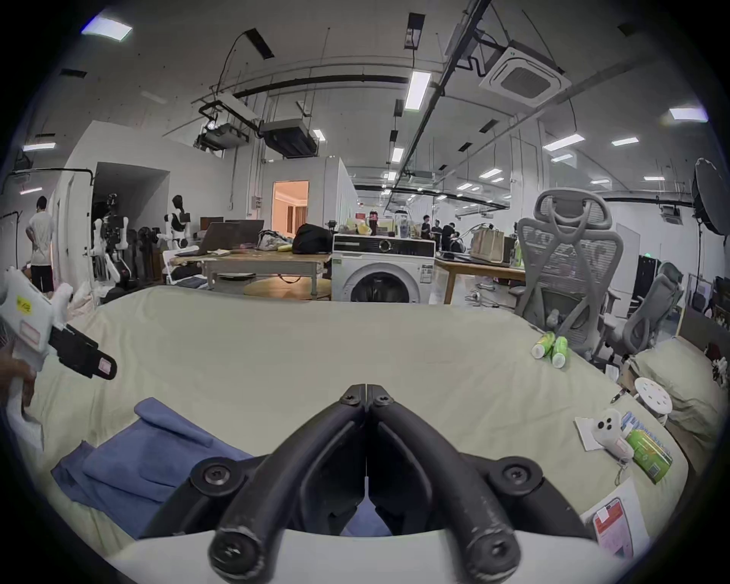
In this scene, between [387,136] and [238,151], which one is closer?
[238,151]

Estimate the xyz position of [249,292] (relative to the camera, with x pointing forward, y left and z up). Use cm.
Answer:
(142.7, 83.3, -0.6)

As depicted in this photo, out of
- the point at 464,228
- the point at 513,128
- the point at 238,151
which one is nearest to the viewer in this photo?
the point at 513,128

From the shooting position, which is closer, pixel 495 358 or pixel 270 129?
pixel 495 358

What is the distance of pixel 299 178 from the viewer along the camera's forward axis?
5474 millimetres

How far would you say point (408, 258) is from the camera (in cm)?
118.6

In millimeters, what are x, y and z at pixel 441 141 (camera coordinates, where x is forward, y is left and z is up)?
(6611, -2919, 5749)

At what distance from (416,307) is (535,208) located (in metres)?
0.739

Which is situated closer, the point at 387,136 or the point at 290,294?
the point at 290,294

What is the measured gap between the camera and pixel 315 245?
1.140m

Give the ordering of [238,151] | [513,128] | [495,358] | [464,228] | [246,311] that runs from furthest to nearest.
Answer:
1. [464,228]
2. [238,151]
3. [513,128]
4. [246,311]
5. [495,358]

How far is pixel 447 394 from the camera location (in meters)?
0.363

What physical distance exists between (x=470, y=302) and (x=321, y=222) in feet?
15.068

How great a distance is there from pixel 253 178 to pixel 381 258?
5.866m

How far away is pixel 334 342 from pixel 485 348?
0.424 m

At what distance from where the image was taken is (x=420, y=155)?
7.034 m

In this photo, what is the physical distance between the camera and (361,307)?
871 mm

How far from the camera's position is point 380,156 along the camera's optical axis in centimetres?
678.0

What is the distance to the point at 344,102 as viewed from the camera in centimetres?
481.8

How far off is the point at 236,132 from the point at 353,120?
3984 millimetres

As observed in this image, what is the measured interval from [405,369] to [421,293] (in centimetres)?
85.4

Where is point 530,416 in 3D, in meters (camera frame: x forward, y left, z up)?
(0.277, -0.305, -0.229)

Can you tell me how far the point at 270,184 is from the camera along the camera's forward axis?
5449mm
